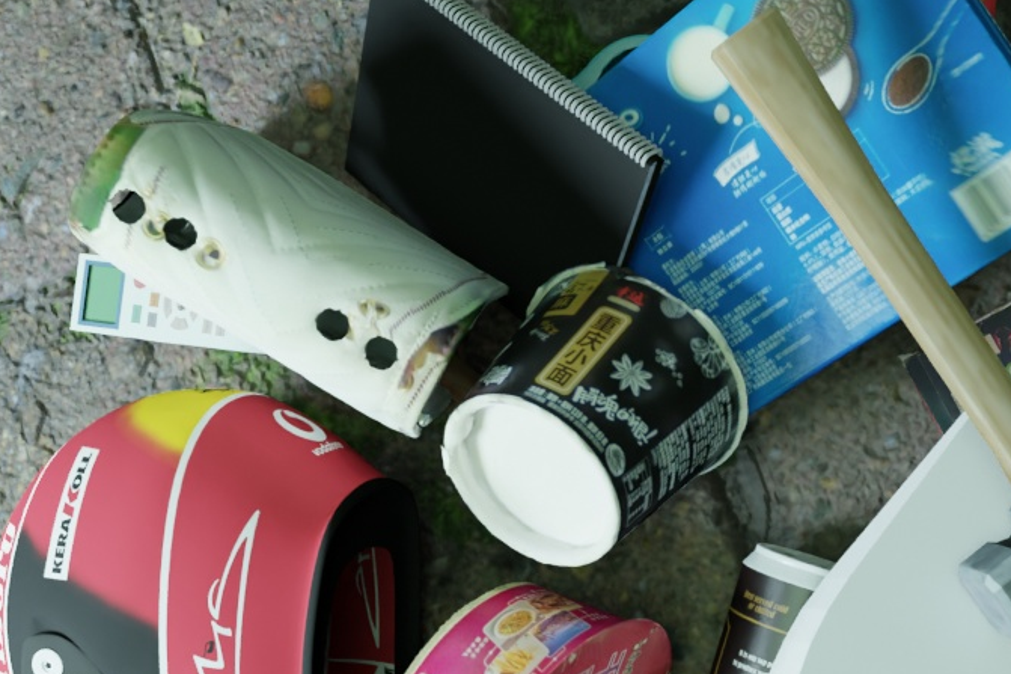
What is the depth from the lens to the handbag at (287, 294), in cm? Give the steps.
Edges: (96, 147), (451, 358)
True span parallel to the image plane: about 21.3 cm
Apparent span = sqrt((451 - 96)^2 + (358 - 147)^2) = 413 px
Focal length: about 1380 px
Distance = focal length * true span / apparent span = 1380 * 21.3 / 413 = 71.2 cm
